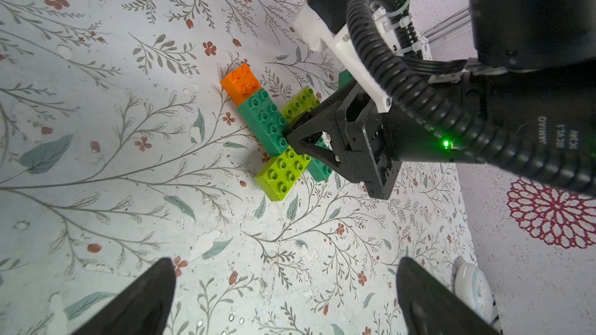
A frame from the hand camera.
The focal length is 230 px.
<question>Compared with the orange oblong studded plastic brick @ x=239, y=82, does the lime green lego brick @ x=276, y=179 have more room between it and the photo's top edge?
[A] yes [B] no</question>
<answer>A</answer>
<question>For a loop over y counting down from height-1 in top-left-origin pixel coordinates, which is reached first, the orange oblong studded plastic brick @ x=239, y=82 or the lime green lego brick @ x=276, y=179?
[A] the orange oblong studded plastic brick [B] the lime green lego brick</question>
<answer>B</answer>
